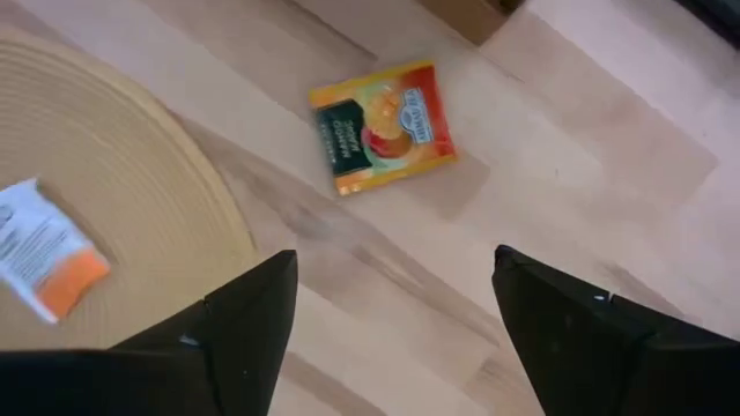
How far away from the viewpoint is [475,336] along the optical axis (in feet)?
0.81

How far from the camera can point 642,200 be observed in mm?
232

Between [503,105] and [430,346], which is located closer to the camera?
[503,105]

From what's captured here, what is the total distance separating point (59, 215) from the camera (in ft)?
0.78

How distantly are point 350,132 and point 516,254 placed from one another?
0.15 meters

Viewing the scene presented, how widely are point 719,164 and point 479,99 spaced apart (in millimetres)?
153

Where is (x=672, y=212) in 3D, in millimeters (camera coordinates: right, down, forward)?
(190, 5, 232)

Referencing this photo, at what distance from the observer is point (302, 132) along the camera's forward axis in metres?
0.23

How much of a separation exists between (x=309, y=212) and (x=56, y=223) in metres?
0.16

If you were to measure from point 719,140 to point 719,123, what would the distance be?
0.41 inches

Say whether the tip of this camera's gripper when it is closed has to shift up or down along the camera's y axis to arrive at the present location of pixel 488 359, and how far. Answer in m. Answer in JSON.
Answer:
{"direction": "down", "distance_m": 0.086}

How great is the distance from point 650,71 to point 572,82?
0.149ft

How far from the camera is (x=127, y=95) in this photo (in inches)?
9.08

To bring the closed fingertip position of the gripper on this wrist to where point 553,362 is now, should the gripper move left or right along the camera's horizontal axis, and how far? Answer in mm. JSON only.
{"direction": "right", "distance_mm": 29}

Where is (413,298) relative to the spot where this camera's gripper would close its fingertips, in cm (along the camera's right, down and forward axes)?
(1.9, 4.3, 13.7)

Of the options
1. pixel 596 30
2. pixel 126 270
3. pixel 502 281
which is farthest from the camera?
pixel 126 270

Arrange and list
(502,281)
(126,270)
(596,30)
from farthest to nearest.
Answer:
(126,270), (596,30), (502,281)

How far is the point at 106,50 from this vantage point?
229 mm

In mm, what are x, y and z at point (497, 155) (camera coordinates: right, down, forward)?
(79, -30, 231)

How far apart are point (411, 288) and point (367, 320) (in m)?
0.04

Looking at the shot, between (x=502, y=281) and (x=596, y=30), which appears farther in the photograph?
(x=596, y=30)

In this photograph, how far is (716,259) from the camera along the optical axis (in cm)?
23.5

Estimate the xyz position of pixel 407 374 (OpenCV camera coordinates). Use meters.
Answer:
(0.026, 0.115, 0.254)

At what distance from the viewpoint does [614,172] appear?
230mm

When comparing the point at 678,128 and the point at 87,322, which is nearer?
the point at 678,128

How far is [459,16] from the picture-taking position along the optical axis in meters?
0.22

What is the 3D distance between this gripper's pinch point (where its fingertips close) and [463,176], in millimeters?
138
